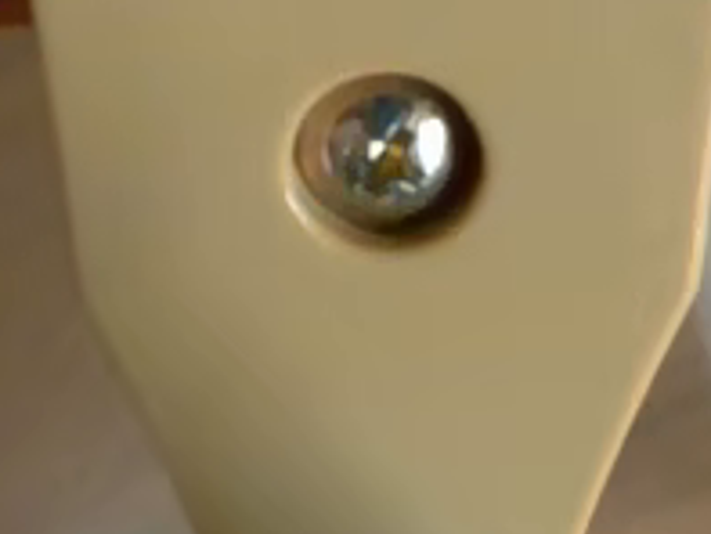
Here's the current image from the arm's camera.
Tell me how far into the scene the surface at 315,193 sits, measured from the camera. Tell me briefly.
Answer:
Depth: 6.3 centimetres.
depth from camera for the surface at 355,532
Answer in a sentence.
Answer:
It's about 7.1 centimetres away.
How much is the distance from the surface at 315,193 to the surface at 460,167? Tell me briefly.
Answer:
About 0.8 centimetres, straight-line.
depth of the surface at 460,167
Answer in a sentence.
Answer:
That's 6.2 centimetres.
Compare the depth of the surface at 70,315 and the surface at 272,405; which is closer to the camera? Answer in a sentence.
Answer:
It's the surface at 272,405.
